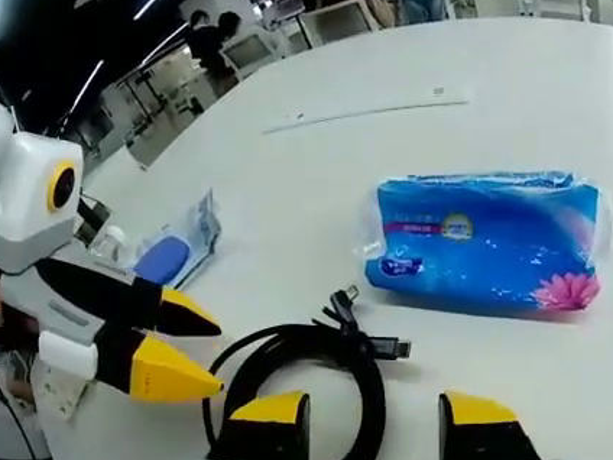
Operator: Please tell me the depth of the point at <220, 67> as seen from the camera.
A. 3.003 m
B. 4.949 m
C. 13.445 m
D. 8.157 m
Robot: A
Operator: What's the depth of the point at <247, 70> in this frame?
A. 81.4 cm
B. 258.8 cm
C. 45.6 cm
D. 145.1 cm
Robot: B
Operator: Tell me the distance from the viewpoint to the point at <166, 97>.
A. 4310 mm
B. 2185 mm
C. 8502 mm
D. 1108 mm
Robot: A
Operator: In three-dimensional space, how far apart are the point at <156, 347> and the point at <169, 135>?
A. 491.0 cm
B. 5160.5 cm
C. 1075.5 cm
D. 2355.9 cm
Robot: A
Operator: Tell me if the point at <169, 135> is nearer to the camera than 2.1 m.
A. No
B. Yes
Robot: A
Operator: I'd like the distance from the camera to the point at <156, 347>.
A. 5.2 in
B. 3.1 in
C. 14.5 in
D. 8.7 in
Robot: A
